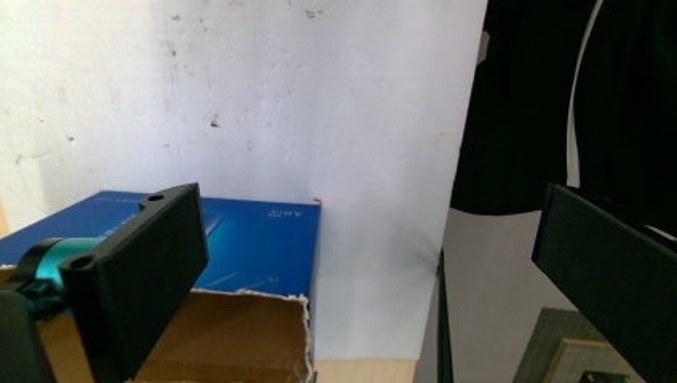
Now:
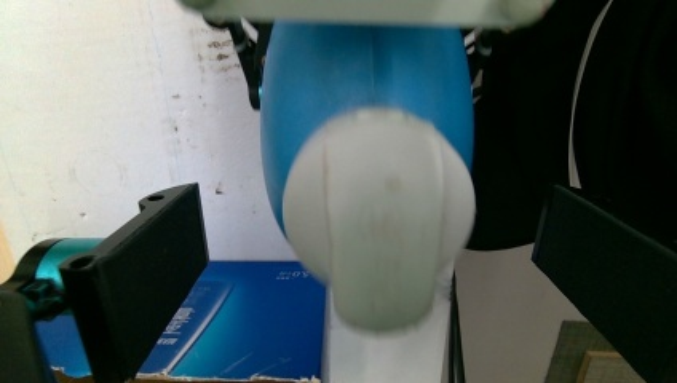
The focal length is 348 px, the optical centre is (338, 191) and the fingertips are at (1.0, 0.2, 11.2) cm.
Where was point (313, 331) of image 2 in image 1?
[303, 259]
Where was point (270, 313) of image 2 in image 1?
[260, 242]
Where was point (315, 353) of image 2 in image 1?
[304, 276]
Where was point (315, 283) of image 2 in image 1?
[307, 221]
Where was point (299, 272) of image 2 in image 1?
[291, 211]
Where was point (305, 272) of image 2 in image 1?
[297, 211]
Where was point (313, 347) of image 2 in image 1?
[302, 270]
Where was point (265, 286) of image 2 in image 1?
[257, 221]
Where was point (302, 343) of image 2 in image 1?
[291, 268]
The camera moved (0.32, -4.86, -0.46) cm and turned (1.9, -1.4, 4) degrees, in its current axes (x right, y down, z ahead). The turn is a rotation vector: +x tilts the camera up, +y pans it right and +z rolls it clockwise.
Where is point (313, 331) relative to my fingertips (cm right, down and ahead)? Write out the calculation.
Match in image 1: (303, 259)
Lens distortion: small
Without the rotation = (303, 259) rotated by (-1.9, 1.4, -4) degrees = (317, 273)
Shift in y = 273 - 331 = -58 px
Pixels from centre = 273 - 191 = 82 px
Depth = (focal length · move down - pixels from centre · move ahead) / shift = (348 · (-4.86) - 82 · (-0.46)) / (-58) = (-1691.28 - (-37.72)) / (-58) = -1653.56 / (-58) = 28.5 cm
Right of the camera = (x - centre x) · depth / focal length = (313 - 338) · 28.5 / 348 = -2.0 cm
Down from the camera = (y - centre y) · depth / focal length = (331 - 191) · 28.5 / 348 = 11.5 cm
From the fingertips = (right, down, depth) - fingertips = (-2.0, 11.5, 28.5) - (1.0, 0.2, 11.2) = (-3.0, 11.3, 17.3) cm
Between the fingers? no
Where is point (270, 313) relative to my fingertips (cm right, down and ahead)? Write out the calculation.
Match in image 1: (260, 242)
Lens distortion: small
Without the rotation = (260, 242) rotated by (-1.9, 1.4, -4) degrees = (273, 259)
Shift in y = 259 - 313 = -54 px
Pixels from centre = 259 - 191 = 68 px
Depth = (focal length · move down - pixels from centre · move ahead) / shift = (348 · (-4.86) - 68 · (-0.46)) / (-54) = (-1691.28 - (-31.28)) / (-54) = -1660 / (-54) = 30.7 cm
Right of the camera = (x - centre x) · depth / focal length = (270 - 338) · 30.7 / 348 = -6.0 cm
Down from the camera = (y - centre y) · depth / focal length = (313 - 191) · 30.7 / 348 = 10.8 cm
From the fingertips = (right, down, depth) - fingertips = (-6.0, 10.8, 30.7) - (1.0, 0.2, 11.2) = (-7.0, 10.6, 19.5) cm
Between the fingers? no
